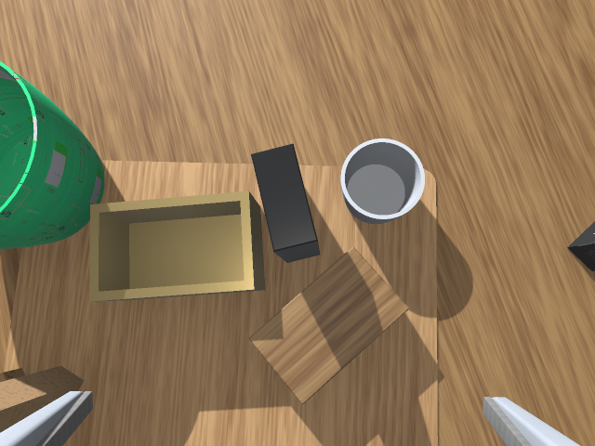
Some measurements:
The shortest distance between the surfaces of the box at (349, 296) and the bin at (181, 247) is 18 millimeters.
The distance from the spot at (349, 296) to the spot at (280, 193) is 84 millimeters.
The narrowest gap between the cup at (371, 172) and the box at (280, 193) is 23 millimeters.
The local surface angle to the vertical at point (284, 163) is 90°.
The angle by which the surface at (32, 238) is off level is 83°.
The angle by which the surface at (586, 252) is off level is 90°.
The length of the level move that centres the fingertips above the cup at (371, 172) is 109 millimeters.
